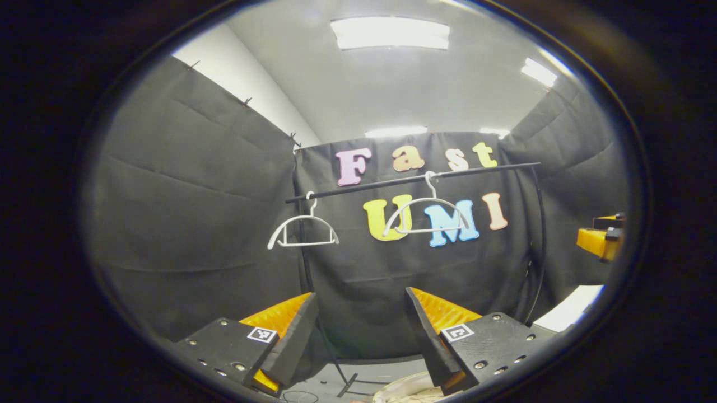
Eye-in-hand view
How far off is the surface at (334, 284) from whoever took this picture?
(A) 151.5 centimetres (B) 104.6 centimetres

B

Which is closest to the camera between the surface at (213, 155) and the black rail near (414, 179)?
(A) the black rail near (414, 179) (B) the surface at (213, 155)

A

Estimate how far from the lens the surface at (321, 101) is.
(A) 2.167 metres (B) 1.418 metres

A

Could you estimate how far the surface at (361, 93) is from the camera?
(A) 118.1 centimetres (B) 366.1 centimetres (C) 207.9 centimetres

C

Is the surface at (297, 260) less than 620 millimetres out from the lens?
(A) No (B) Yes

A

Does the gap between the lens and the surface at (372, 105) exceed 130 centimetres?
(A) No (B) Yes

B

